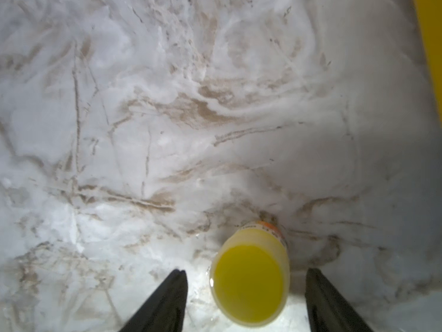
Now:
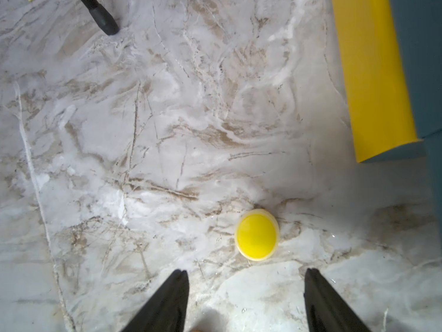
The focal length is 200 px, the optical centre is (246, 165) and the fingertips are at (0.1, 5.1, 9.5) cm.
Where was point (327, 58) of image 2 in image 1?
out of view
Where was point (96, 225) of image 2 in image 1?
[45, 254]
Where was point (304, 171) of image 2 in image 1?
[339, 151]
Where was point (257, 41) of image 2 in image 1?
out of view
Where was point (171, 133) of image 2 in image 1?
[126, 114]
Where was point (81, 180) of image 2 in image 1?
[20, 194]
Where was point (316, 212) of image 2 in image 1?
[364, 220]
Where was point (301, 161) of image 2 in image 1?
[333, 135]
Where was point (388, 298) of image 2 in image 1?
out of view
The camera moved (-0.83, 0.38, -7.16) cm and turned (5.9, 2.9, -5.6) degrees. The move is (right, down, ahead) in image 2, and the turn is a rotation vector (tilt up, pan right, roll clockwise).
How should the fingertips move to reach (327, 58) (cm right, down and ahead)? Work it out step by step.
Match in image 1: out of view, so can't triangulate
Depth by eye ≈ 19.1 cm
Right of the camera ≈ 7.8 cm
Down from the camera ≈ -9.5 cm
Offset = (right, down, depth) - fingertips = (7.8, -9.5, 19.1) - (0.1, 5.1, 9.5) = (7.7, -14.6, 9.6) cm
Would closing now pinch that exact spot? no
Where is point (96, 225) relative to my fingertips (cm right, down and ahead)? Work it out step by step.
Match in image 1: (45, 254)
Lens distortion: small
Without the rotation = (45, 254) rotated by (-5.9, -2.9, 5.6) degrees = (3, 263)
Shift in x = 3 - 96 = -93 px
Pixels from centre = 3 - 246 = -243 px
Depth = (focal length * move right - pixels from centre * move ahead) / shift = (200 * (-0.83) - (-243) * (-7.16)) / (-93) = (-166 - 1739.88) / (-93) = -1905.88 / (-93) = 20.5 cm
Right of the camera ≈ -15.5 cm
Down from the camera ≈ 5.7 cm
Offset = (right, down, depth) - fingertips = (-15.5, 5.7, 20.5) - (0.1, 5.1, 9.5) = (-15.6, 0.6, 11.0) cm
Would closing now pinch that exact spot? no
